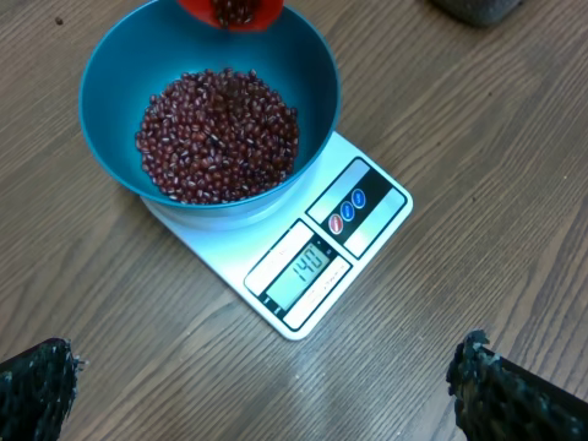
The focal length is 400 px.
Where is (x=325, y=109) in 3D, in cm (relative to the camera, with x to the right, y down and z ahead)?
(2.1, -7.6, 27.3)

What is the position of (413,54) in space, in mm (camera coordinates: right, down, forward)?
(116, -162, 396)

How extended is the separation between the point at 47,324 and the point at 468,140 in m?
0.387

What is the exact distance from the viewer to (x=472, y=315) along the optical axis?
31.7 cm

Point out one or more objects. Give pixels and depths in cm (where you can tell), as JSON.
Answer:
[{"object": "bowl", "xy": [114, 74], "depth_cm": 27.1}, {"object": "scoop", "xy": [230, 10]}, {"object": "scale", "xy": [366, 195], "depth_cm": 32.4}, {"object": "display", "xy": [303, 266], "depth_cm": 30.3}]

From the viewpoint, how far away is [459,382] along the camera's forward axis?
0.097m

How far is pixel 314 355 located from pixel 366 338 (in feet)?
0.139

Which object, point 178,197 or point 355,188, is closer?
point 178,197

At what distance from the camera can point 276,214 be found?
1.018 ft

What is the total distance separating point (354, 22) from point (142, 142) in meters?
0.251

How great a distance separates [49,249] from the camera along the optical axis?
1.033ft

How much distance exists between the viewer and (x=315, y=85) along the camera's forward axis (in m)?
0.289

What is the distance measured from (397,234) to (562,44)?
0.883ft

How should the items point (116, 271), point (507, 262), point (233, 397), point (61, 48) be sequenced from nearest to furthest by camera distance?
1. point (233, 397)
2. point (116, 271)
3. point (507, 262)
4. point (61, 48)

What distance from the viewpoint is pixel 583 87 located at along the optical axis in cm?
39.3

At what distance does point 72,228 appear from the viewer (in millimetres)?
321

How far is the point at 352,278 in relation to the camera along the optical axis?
306 mm

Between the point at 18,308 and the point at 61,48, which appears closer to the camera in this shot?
the point at 18,308
